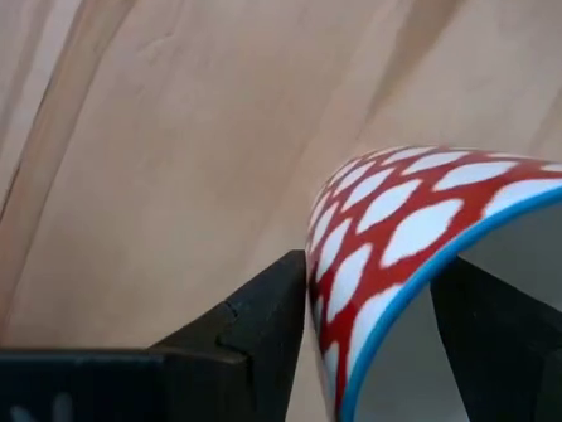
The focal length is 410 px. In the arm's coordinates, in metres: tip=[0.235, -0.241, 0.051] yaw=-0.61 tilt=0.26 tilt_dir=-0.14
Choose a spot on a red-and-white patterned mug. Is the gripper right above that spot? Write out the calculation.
Red-and-white patterned mug: pixel (488, 221)
Where the gripper would land: (328, 212)
Offset right in the image ≈ 0.006 m
Offset up in the image ≈ 0.025 m (measured parallel to the ground, though from here the point appears below the landing spot)
Image right, in the arm's axes = (cos(yaw), sin(yaw)) = (cos(-0.61), sin(-0.61)) = (0.820, -0.573)
Image up, in the arm's axes = (-sin(yaw), cos(yaw)) = (0.573, 0.820)
Move = offset right × image right + offset up × image up = 0.006 × (0.820, -0.573) + 0.025 × (0.573, 0.820) = (0.019, 0.017) m
Target = tip + move = (0.235, -0.241) + (0.019, 0.017) = (0.254, -0.224) m
Length of the move = √(0.019² + 0.017²) = 0.025 m
Lined up (within 0.02 m)? 0.025 ≥ 0.02, so no
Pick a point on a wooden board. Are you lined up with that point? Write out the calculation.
Wooden board: pixel (243, 73)
Where the gripper would land: (328, 212)
Offset right in the image ≈ -0.031 m
Offset up in the image ≈ 0.054 m
Image right, in the arm's axes = (cos(yaw), sin(yaw)) = (cos(-0.61), sin(-0.61)) = (0.820, -0.573)
Image up, in the arm's axes = (-sin(yaw), cos(yaw)) = (0.573, 0.820)
Move = offset right × image right + offset up × image up = -0.031 × (0.820, -0.573) + 0.054 × (0.573, 0.820) = (0.006, 0.062) m
Target = tip + move = (0.235, -0.241) + (0.006, 0.062) = (0.241, -0.179) m
Length of the move = √(0.006² + 0.062²) = 0.062 m
Lined up (within 0.02 m)? 0.062 ≥ 0.02, so no
